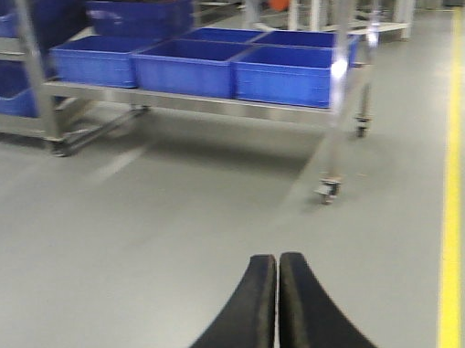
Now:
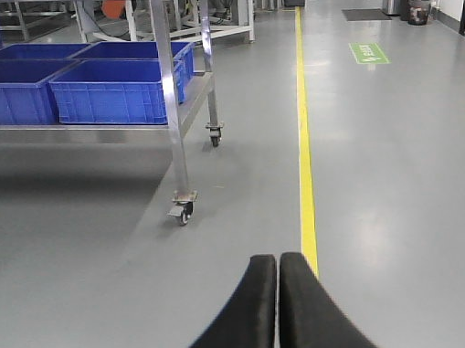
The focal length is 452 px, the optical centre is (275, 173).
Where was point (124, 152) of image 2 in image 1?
[278, 133]
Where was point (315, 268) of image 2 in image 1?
[456, 266]
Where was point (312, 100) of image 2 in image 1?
out of view
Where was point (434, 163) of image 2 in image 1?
out of view
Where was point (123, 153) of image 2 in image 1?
[277, 133]
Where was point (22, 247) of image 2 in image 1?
[193, 200]
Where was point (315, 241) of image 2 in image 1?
[459, 241]
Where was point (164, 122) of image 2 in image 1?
[327, 107]
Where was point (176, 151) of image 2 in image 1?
[332, 135]
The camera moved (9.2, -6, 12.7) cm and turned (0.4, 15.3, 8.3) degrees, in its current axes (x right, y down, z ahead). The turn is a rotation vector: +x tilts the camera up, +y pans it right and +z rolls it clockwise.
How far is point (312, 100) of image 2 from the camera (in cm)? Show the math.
In image 1: out of view, so can't triangulate
Estimated depth ~ 308.1 cm
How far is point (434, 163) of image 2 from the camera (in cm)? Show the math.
In image 1: out of view, so can't triangulate
Estimated depth ~ 221.8 cm
